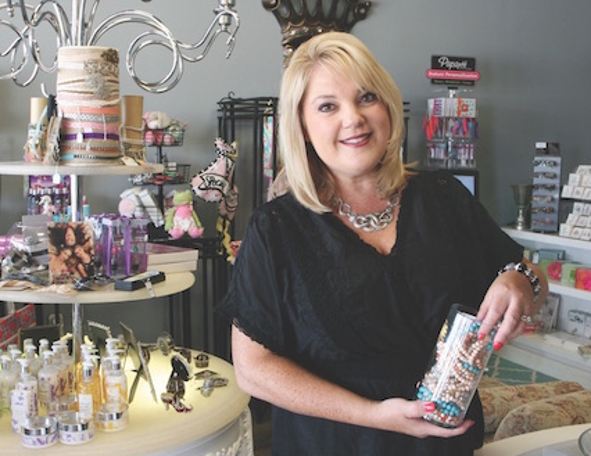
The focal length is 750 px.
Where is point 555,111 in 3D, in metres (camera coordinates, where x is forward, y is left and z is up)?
(6.12, -2.13, 0.95)

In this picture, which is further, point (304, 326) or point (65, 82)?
point (65, 82)

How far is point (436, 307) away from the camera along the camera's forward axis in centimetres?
137

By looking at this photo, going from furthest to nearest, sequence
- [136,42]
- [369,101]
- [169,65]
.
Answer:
[169,65] > [136,42] > [369,101]

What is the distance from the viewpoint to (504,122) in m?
5.90

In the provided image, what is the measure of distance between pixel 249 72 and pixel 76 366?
117 inches

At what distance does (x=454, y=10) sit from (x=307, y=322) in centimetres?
474

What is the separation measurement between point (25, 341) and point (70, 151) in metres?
0.66

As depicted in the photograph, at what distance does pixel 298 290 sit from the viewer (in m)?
1.39

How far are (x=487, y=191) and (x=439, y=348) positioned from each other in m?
4.97

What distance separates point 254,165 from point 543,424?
287 cm

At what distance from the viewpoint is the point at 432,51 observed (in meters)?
5.53

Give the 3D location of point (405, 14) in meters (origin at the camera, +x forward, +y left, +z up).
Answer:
(5.41, -0.80, 1.55)

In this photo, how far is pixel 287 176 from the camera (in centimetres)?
148

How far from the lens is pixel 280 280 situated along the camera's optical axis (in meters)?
1.41

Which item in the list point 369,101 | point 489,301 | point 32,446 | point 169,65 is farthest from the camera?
point 169,65

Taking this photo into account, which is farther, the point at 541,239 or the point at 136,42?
the point at 541,239

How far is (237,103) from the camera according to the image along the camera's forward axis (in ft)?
14.9

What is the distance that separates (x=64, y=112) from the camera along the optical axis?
6.89 ft

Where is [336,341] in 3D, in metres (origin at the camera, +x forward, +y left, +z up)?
(1.38, -0.08, -0.21)

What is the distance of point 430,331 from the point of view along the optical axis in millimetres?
1398

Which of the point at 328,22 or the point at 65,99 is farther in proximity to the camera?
the point at 328,22

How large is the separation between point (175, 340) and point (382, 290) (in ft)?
11.5
